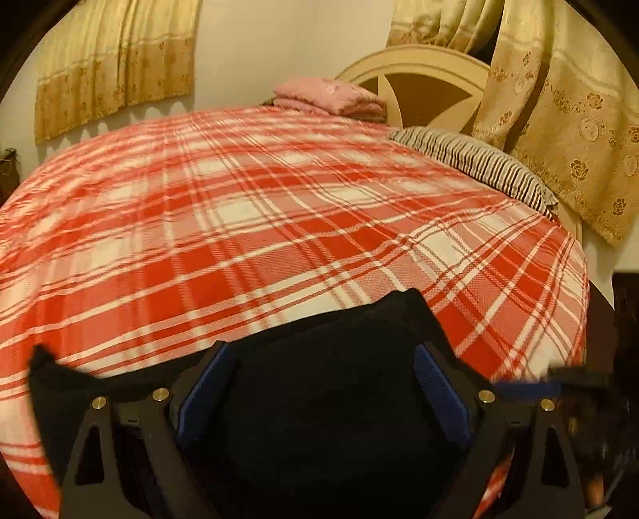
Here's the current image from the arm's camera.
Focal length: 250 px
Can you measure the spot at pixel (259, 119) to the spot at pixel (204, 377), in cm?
They're about 95.1 cm apart.

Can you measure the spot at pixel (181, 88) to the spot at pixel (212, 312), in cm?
They're about 214.0 cm apart.

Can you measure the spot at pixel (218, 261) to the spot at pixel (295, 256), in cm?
They're about 6.9 cm apart.

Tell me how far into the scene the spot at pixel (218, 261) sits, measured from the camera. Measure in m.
Roughly 0.201 m.

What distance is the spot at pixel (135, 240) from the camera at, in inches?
The depth is 8.1 in.

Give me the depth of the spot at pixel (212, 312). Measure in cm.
It's roughly 16.4 cm from the lens.

